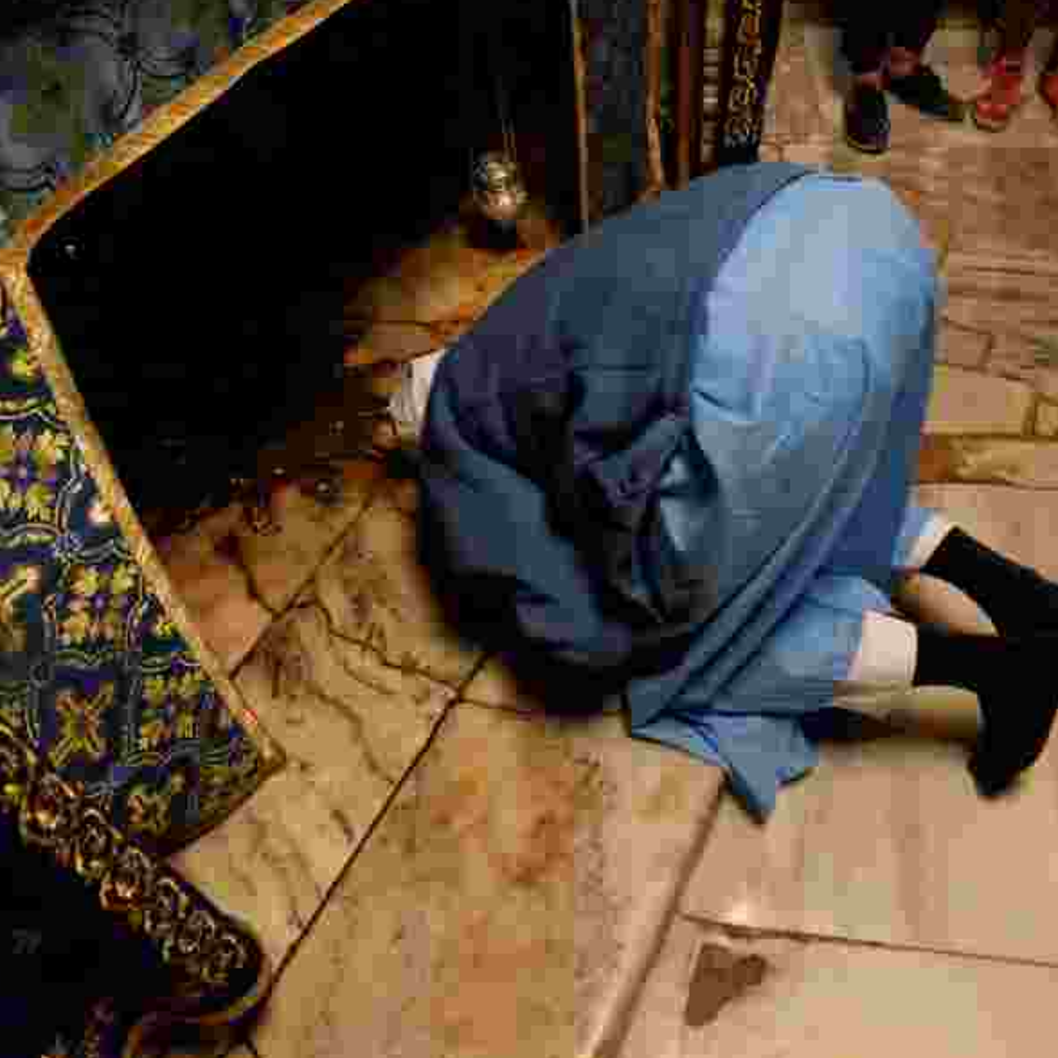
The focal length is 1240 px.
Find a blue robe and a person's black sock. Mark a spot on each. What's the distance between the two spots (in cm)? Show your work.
Blue robe: at (695, 452), depth ≈ 133.5 cm
Person's black sock: at (1001, 693), depth ≈ 149.6 cm
Gap across the image ≈ 49.4 cm
Depth gap = 149.6 − 133.5 = 16.1 cm
Distance = √(gap across the image² + depth gap²) = √(49.4² + 16.1²) = 52.0 cm
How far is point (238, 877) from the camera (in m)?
1.542
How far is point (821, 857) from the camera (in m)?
1.557
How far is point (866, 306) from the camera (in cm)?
133.5
